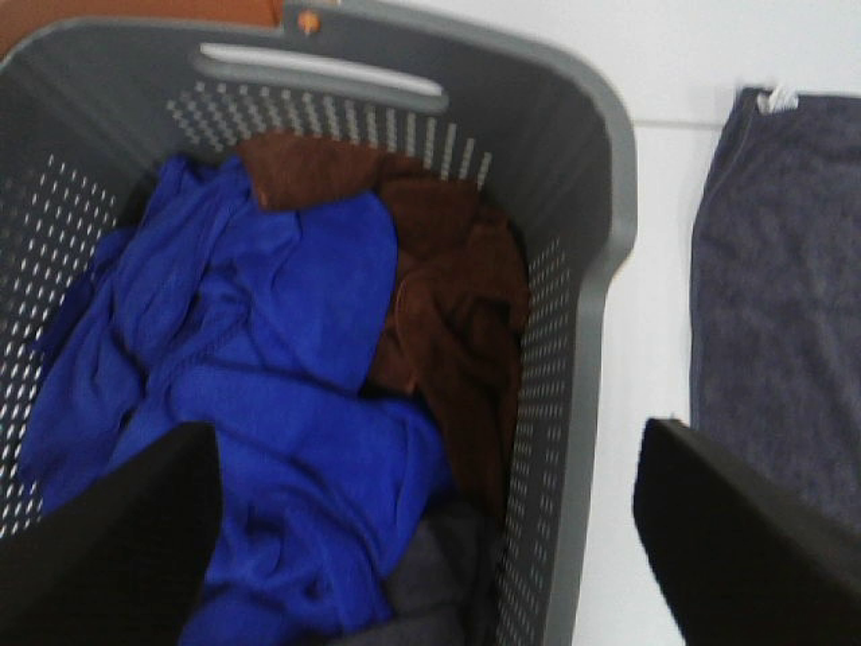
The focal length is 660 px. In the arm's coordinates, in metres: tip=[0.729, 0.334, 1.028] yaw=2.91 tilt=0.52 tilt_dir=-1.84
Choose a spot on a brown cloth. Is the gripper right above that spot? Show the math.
Brown cloth: at (444, 298)
Spot straight below the gripper: (409, 422)
Error right in the image ≈ 0.019 m
Error up in the image ≈ 0.068 m
Image right, in the arm's axes = (cos(yaw), sin(yaw)) = (cos(2.91), sin(2.91)) = (-0.973, 0.230)
Image up, in the arm's axes = (-sin(yaw), cos(yaw)) = (-0.230, -0.973)
Move = error right * image right + error up * image up = 0.019 * (-0.973, 0.230) + 0.068 * (-0.230, -0.973) = (-0.034, -0.062) m
Goal = tip + move = (0.729, 0.334) + (-0.034, -0.062) = (0.695, 0.272) m
Length of the move = sqrt((-0.034)^2 + (-0.062)^2) = 0.071 m
Lined up (within 0.02 m)? 0.071 >= 0.02, so no
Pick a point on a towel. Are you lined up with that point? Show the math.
Towel: at (780, 298)
Spot straight below the gripper: (409, 422)
Error right in the image ≈ 0.241 m
Error up in the image ≈ 0.080 m
Image right, in the arm's axes = (cos(yaw), sin(yaw)) = (cos(2.91), sin(2.91)) = (-0.973, 0.230)
Image up, in the arm's axes = (-sin(yaw), cos(yaw)) = (-0.230, -0.973)
Move = error right * image right + error up * image up = 0.241 * (-0.973, 0.230) + 0.080 * (-0.230, -0.973) = (-0.253, -0.022) m
Goal = tip + move = (0.729, 0.334) + (-0.253, -0.022) = (0.476, 0.312) m
Length of the move = sqrt((-0.253)^2 + (-0.022)^2) = 0.254 m
Lined up (within 0.02 m)? 0.254 >= 0.02, so no
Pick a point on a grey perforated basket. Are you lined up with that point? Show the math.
Grey perforated basket: at (606, 176)
Spot straight below the gripper: (409, 422)
Error right in the image ≈ 0.070 m
Error up in the image ≈ 0.096 m
Image right, in the arm's axes = (cos(yaw), sin(yaw)) = (cos(2.91), sin(2.91)) = (-0.973, 0.230)
Image up, in the arm's axes = (-sin(yaw), cos(yaw)) = (-0.230, -0.973)
Move = error right * image right + error up * image up = 0.070 * (-0.973, 0.230) + 0.096 * (-0.230, -0.973) = (-0.090, -0.077) m
Goal = tip + move = (0.729, 0.334) + (-0.090, -0.077) = (0.639, 0.257) m
Length of the move = sqrt((-0.090)^2 + (-0.077)^2) = 0.118 m
Lined up (within 0.02 m)? 0.118 >= 0.02, so no
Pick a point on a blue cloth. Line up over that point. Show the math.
Blue cloth: at (244, 378)
Spot straight below the gripper: (409, 422)
Error right in the image ≈ -0.082 m
Error up in the image ≈ 0.022 m
Image right, in the arm's axes = (cos(yaw), sin(yaw)) = (cos(2.91), sin(2.91)) = (-0.973, 0.230)
Image up, in the arm's axes = (-sin(yaw), cos(yaw)) = (-0.230, -0.973)
Move = error right * image right + error up * image up = -0.082 * (-0.973, 0.230) + 0.022 * (-0.230, -0.973) = (0.075, -0.040) m
Goal = tip + move = (0.729, 0.334) + (0.075, -0.040) = (0.804, 0.294) m
Length of the move = sqrt(0.075^2 + (-0.040)^2) = 0.085 m
Lined up before the move (within 0.02 m)? 0.085 >= 0.02, so no
